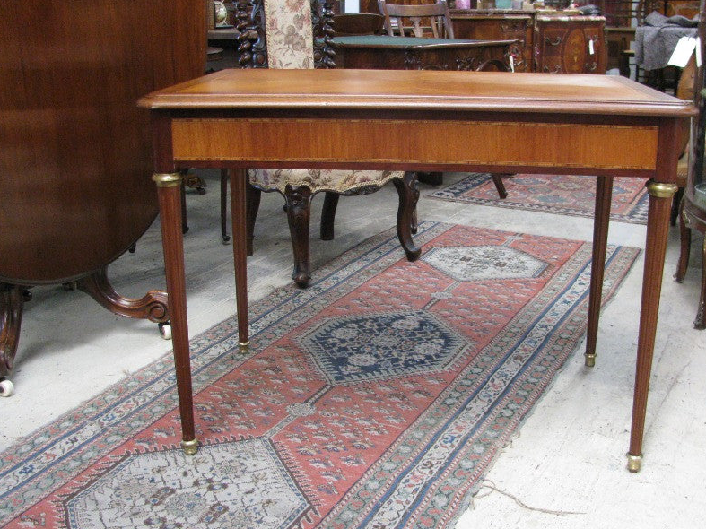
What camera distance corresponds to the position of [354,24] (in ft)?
15.6

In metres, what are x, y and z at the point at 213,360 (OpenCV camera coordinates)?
(-0.42, 0.29, 2.36)

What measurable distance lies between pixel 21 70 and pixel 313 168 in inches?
41.8

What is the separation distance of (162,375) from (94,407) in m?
0.24

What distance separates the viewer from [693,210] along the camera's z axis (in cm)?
265

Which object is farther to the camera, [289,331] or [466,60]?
[466,60]

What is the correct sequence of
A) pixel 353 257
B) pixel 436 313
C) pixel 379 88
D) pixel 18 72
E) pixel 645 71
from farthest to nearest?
pixel 645 71 → pixel 353 257 → pixel 436 313 → pixel 18 72 → pixel 379 88

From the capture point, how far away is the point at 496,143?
1.58 metres

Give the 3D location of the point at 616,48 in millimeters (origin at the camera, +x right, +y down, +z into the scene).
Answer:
(3245, -2654, 9502)

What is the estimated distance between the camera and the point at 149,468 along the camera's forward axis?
1818 millimetres

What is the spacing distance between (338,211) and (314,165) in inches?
96.5

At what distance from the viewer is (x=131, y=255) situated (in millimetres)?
3379

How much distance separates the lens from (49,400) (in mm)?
2153

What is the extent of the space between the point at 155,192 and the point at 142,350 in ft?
1.76

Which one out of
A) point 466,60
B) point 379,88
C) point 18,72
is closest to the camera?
point 379,88

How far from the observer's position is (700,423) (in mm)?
1995

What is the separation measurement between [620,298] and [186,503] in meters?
1.79

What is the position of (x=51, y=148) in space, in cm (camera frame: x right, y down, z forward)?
(-89, -34, 231)

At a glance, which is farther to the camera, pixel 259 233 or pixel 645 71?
pixel 645 71

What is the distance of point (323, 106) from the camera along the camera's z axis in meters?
1.57

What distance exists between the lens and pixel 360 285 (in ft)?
9.82

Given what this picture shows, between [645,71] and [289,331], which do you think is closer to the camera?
[289,331]

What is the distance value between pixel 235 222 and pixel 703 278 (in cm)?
152
